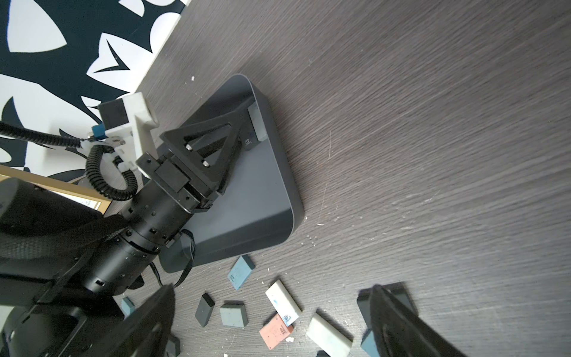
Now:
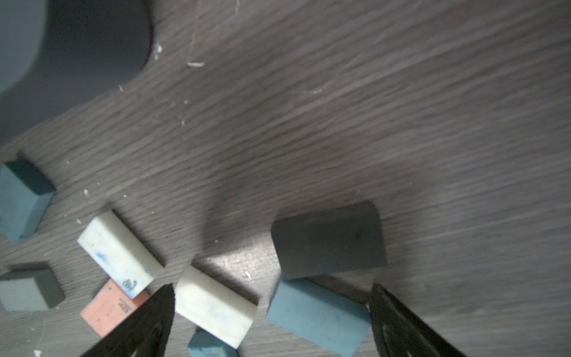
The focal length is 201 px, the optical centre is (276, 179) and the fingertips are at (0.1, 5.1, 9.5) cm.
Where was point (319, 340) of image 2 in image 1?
out of view
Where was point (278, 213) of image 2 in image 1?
[360, 290]
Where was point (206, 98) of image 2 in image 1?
[324, 236]
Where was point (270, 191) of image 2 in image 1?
[355, 279]
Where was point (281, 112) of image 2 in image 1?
[357, 246]
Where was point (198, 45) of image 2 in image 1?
[321, 218]
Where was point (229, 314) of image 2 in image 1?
[337, 342]
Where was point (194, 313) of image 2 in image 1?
[319, 340]
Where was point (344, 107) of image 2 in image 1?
[385, 246]
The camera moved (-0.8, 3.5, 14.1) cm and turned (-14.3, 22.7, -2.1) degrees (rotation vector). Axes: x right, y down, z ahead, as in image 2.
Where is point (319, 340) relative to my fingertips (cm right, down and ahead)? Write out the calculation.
In image 1: out of view, so can't triangulate
Depth ≈ 9.9 cm
Right of the camera ≈ 2.1 cm
Down from the camera ≈ 7.4 cm
From the fingertips = (right, down, depth) − fingertips = (2.1, 7.4, 9.9) − (0.1, 5.1, 9.5) = (2.0, 2.3, 0.4) cm
Between the fingers? no
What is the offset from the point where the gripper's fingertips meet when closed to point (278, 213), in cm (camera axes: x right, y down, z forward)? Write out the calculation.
In image 1: (360, 290)
Lens distortion: small, but non-square pixels can throw off triangulation
Depth ≈ 9.5 cm
Right of the camera = (x − centre x) × depth ÷ focal length = (278 − 276) × 9.5 ÷ 201 = 0.1 cm
Down from the camera = (y − centre y) × depth ÷ focal length = (213 − 179) × 9.5 ÷ 201 = 1.6 cm
From the fingertips = (right, down, depth) − fingertips = (0.1, 1.6, 9.5) − (0.1, 5.1, 9.5) = (0.0, -3.5, 0.0) cm
Between the fingers? no
